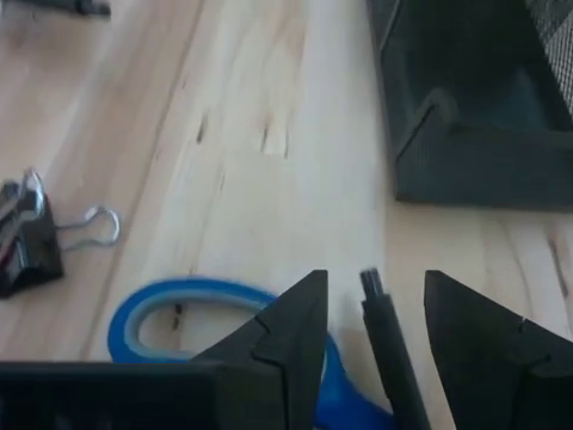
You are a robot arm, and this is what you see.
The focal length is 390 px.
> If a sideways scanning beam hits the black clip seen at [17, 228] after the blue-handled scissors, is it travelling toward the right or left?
Left.
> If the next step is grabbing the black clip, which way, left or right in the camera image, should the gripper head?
Left.
